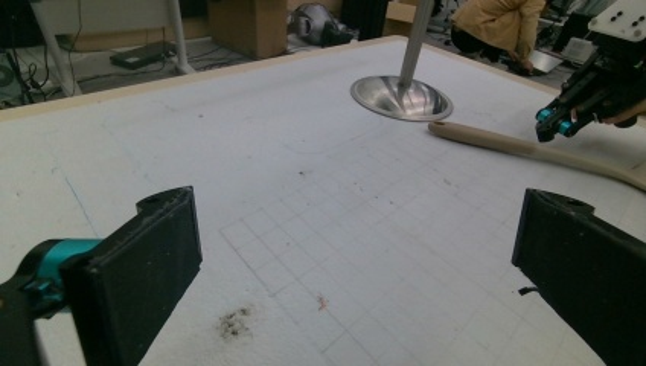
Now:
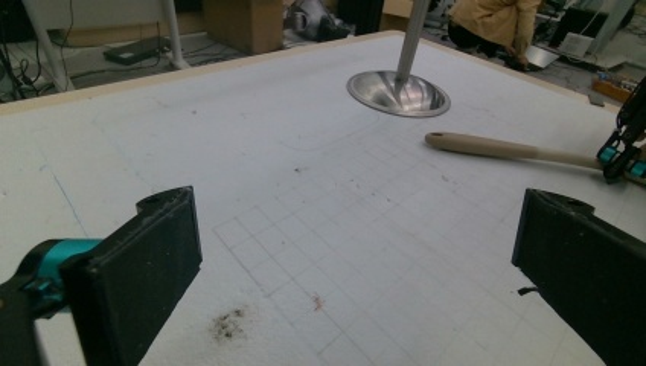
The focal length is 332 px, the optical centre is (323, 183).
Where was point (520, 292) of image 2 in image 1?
[520, 292]
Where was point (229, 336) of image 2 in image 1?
[235, 334]
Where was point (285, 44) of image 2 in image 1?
[289, 49]
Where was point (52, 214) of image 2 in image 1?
[63, 214]
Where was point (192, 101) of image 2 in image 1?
[199, 105]
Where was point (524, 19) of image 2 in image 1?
[527, 24]
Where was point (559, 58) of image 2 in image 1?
[563, 63]
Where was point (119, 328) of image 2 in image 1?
on the gripper
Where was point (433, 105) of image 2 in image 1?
[436, 110]
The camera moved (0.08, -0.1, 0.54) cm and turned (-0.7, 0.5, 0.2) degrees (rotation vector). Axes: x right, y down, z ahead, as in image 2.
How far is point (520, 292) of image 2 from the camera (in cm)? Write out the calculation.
Same point in image 1: (520, 292)
Lens distortion: small
Corrected for the turn = (520, 292) rotated by (0.7, -0.5, -0.2) degrees = (516, 286)
Disparity in y = 286 - 292 = -6 px, too small to triangulate
Depth ≈ 23.4 cm
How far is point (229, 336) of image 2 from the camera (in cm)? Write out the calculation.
Same point in image 1: (235, 334)
Lens distortion: small
Corrected for the turn = (235, 334) rotated by (0.7, -0.5, -0.2) degrees = (233, 330)
Disparity in y = 330 - 336 = -6 px, too small to triangulate
Depth ≈ 19.0 cm
